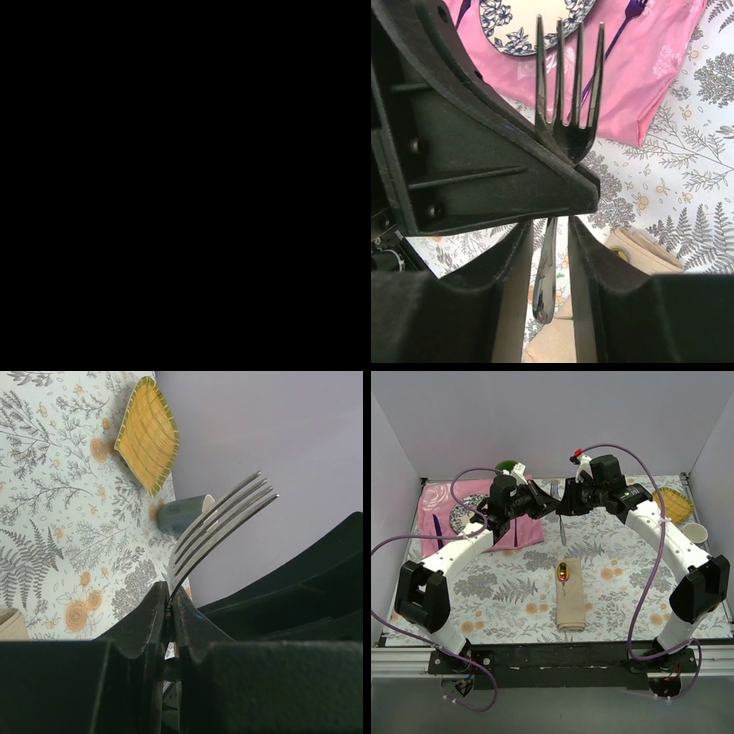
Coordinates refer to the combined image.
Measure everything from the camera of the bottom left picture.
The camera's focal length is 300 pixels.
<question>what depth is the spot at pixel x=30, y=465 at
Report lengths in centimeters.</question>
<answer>36.6 cm</answer>
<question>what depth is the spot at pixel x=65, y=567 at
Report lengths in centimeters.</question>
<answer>40.8 cm</answer>
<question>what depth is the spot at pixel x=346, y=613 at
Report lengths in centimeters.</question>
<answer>15.3 cm</answer>
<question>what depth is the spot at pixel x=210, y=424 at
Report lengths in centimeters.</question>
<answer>68.3 cm</answer>
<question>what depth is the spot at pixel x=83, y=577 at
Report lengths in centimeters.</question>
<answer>43.6 cm</answer>
